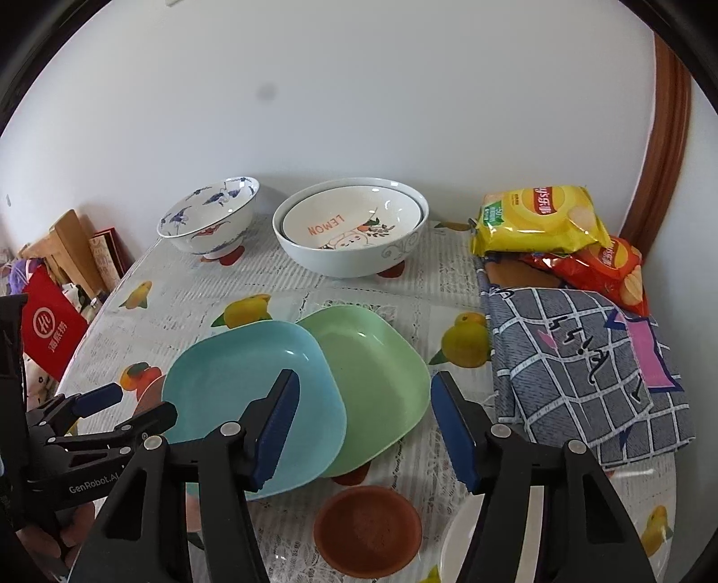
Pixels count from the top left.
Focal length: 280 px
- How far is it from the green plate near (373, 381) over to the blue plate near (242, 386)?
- around 0.115 metres
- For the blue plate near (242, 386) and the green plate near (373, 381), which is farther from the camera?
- the green plate
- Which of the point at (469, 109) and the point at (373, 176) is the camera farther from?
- the point at (373, 176)
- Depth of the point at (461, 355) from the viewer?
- around 0.258 metres
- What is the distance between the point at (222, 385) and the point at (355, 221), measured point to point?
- around 0.296 metres
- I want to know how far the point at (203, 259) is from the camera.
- around 0.397 metres
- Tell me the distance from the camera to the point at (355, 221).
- around 0.402 metres
